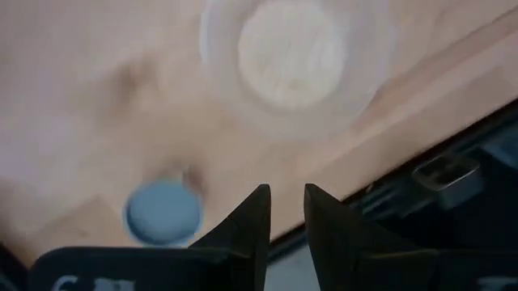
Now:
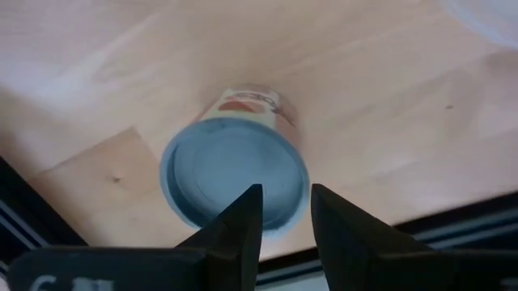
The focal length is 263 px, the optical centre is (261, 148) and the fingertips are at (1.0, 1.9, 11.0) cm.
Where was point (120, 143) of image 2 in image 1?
[88, 206]
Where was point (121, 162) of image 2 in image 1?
[89, 221]
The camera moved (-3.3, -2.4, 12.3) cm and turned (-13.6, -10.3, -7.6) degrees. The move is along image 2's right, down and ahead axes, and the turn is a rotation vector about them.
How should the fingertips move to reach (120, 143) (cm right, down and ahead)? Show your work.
In image 1: (88, 206)
Lens distortion: small
Without the rotation = (88, 206) rotated by (13.6, 10.3, 7.6) degrees = (149, 122)
Parallax in x = 149 − 120 = 29 px
Pixels from centre = 149 − 261 = -112 px
Depth = (focal length × move right − pixels from centre × move ahead) ÷ parallax = (263 × (-3.3) − (-112) × 12.3) ÷ 29 = (-867.9 − (-1377.6)) ÷ 29 = 509.7 ÷ 29 = 17.6 cm
Right of the camera = (x − centre x) × depth ÷ focal length = (120 − 261) × 17.6 ÷ 263 = -9.4 cm
Down from the camera = (y − centre y) × depth ÷ focal length = (143 − 148) × 17.6 ÷ 263 = -0.3 cm
From the fingertips = (right, down, depth) − fingertips = (-9.4, -0.3, 17.6) − (1.0, 1.9, 11.0) = (-10.4, -2.2, 6.6) cm
If I closed now, would that point be between the fingertips? no
